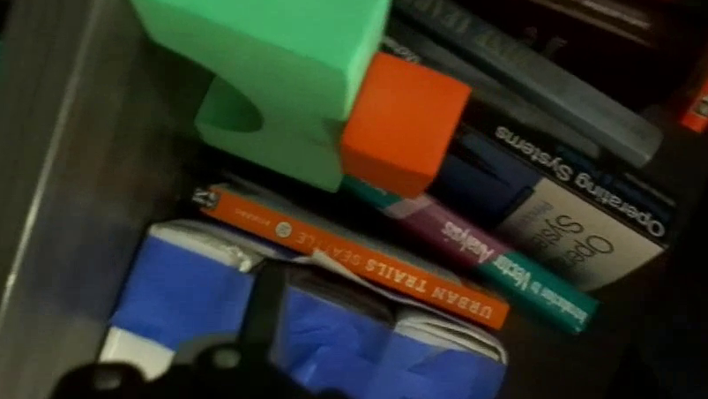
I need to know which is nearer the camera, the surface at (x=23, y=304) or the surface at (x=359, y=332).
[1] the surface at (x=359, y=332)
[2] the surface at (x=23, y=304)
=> 2
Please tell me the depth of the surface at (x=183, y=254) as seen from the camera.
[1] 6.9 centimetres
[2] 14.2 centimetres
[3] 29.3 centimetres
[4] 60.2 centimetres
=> 3
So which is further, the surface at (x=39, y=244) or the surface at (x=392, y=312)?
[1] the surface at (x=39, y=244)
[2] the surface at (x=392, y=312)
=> 2
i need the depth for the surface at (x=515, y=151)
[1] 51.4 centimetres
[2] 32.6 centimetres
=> 2
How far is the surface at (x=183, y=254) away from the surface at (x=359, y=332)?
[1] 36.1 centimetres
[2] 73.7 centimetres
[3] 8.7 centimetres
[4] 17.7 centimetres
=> 3
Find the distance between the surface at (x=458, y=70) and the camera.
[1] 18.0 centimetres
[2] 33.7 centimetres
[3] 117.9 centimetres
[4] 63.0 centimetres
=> 2
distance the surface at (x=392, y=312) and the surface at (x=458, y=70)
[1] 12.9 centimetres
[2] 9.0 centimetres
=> 1
